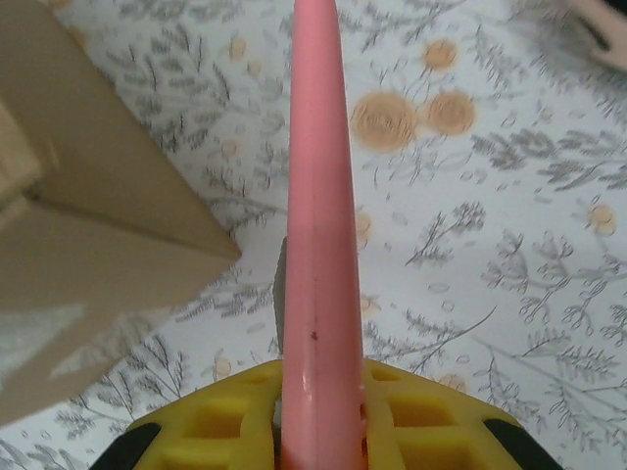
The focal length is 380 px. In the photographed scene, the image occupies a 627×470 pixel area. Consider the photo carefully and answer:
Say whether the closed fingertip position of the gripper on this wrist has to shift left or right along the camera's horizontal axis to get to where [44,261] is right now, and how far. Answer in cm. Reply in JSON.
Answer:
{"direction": "left", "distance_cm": 6.6}

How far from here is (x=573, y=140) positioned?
0.737ft

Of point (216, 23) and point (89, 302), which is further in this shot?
point (216, 23)

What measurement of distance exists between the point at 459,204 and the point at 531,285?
0.200 ft

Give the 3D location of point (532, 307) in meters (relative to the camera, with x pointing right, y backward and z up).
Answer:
(0.122, -0.214, -0.041)

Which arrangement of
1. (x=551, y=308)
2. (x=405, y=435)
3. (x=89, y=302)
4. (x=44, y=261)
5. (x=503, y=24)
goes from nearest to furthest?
(x=405, y=435)
(x=44, y=261)
(x=89, y=302)
(x=551, y=308)
(x=503, y=24)

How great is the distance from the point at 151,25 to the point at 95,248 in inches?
8.62

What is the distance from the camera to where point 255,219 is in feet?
0.765

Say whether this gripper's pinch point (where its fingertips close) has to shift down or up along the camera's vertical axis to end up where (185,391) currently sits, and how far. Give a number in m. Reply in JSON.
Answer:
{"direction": "down", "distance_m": 0.056}

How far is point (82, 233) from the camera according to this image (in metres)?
0.091

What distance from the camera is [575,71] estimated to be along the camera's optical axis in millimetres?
230

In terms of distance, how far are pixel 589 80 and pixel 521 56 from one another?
42 millimetres

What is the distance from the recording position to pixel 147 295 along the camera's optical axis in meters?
0.164

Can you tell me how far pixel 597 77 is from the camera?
8.99 inches

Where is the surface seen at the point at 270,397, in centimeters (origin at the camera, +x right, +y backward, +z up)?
(-0.9, -7.5, -3.2)

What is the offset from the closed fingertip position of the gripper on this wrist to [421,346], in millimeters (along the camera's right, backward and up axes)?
(59, -123, -28)

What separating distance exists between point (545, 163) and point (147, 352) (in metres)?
0.262

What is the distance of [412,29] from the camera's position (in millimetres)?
241

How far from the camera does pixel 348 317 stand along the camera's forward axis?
2.51 inches

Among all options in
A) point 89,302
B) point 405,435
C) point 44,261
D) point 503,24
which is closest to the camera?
point 405,435

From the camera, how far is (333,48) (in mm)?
80

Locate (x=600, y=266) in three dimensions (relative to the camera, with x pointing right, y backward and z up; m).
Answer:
(0.161, -0.214, -0.018)

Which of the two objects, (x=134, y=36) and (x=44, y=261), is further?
(x=134, y=36)

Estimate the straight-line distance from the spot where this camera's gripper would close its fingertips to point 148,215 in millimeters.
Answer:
80

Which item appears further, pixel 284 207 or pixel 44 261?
pixel 284 207

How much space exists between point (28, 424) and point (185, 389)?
0.325 feet

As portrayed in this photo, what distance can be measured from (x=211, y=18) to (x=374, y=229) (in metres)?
0.178
